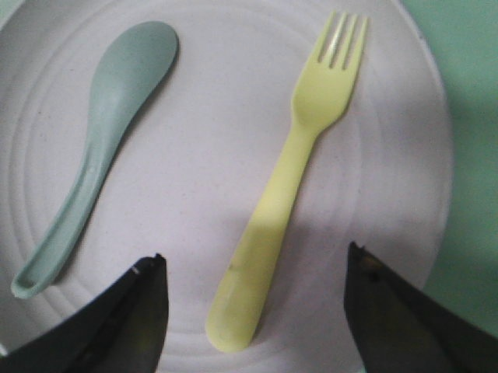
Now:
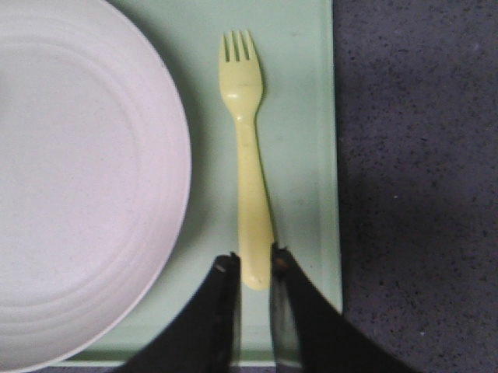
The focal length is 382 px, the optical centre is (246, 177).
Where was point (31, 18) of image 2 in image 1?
out of view
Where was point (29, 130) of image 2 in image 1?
[208, 107]
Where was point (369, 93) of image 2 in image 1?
out of view
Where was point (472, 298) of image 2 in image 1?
out of view
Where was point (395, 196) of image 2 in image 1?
out of view
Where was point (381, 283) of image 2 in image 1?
out of view
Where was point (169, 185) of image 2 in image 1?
[391, 197]
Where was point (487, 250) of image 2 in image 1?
out of view
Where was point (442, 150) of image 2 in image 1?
out of view
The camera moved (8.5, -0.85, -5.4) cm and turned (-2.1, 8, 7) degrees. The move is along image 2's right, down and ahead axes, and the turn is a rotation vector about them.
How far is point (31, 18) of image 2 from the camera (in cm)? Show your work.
Same point in image 1: out of view, so can't triangulate
Depth ≈ 23.7 cm
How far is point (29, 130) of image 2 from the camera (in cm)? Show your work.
Same point in image 1: (208, 107)
Lens distortion: small
Corrected for the turn = (208, 107) rotated by (2.1, -8, -7) degrees = (143, 99)
Disparity in x = 143 − 29 = 114 px
Pixels from centre = 143 − 246 = -103 px
Depth = (focal length × move right − pixels from centre × move ahead) ÷ disparity = (382 × 8.5 − (-103) × (-5.4)) ÷ 114 = (3247 − 556.2) ÷ 114 = 2690.8 ÷ 114 = 23.6 cm
